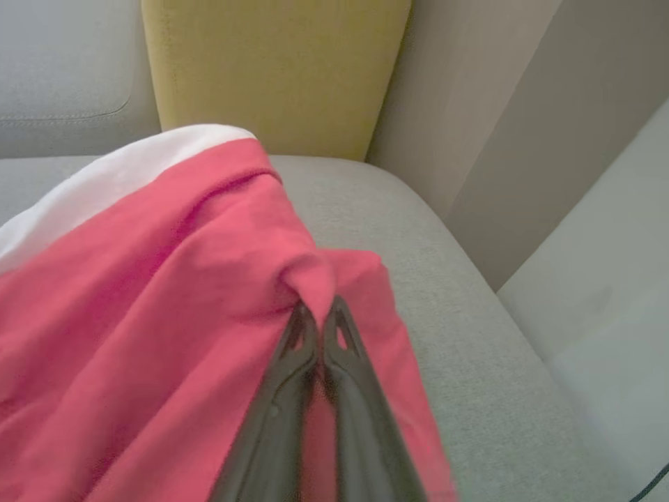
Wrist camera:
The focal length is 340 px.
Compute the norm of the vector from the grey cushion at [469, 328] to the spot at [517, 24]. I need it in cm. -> 28.4
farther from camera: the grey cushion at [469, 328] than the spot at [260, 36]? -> No
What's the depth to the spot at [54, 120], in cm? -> 43.4
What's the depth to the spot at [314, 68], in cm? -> 42.6
